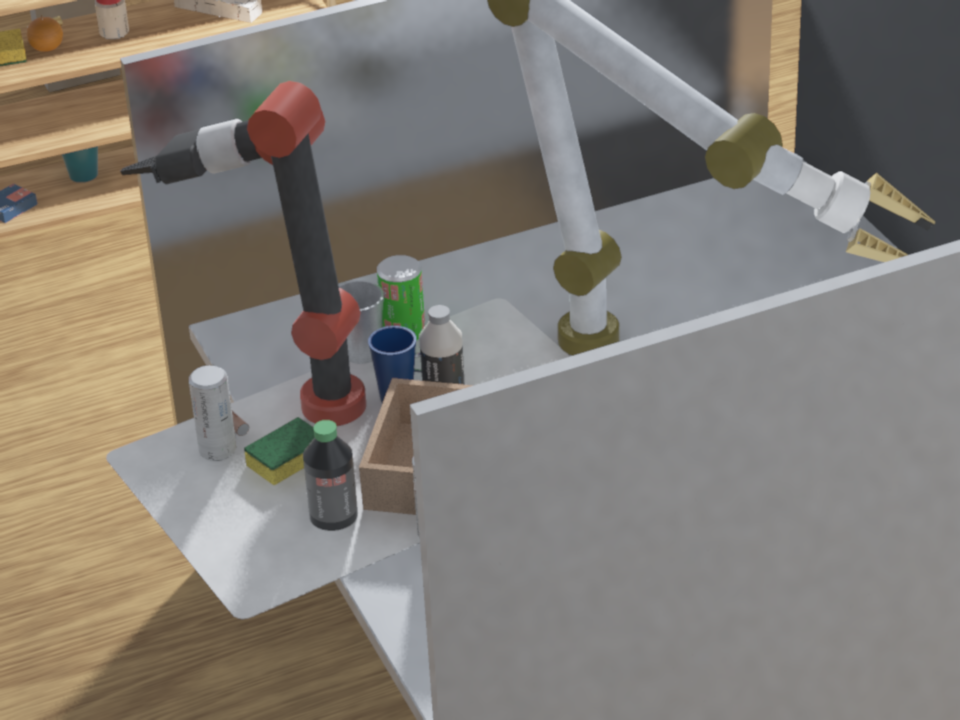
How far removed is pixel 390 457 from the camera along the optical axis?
334.7 cm

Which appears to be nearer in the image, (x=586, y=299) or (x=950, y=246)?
(x=950, y=246)

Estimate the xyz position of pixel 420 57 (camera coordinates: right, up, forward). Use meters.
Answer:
(-0.092, 0.469, 3.700)

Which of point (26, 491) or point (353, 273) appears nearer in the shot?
point (353, 273)

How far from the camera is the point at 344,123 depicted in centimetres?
370.9

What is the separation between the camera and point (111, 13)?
485.8cm

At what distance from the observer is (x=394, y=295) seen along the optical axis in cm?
350.6

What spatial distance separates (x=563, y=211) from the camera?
340.1cm

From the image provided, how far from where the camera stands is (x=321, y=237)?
325.5cm

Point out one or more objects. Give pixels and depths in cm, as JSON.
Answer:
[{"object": "cup", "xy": [392, 356], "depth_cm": 337.5}]

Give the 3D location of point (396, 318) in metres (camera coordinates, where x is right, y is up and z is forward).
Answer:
(-0.123, 0.061, 3.531)

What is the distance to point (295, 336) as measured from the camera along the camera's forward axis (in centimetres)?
333.9

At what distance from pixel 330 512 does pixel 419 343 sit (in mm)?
437

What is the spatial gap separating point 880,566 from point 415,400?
72.6 cm

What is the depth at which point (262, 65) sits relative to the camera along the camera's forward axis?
3.591 meters

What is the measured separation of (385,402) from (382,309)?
0.702 feet

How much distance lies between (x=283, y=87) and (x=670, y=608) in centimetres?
86.9

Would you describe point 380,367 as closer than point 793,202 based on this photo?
Yes
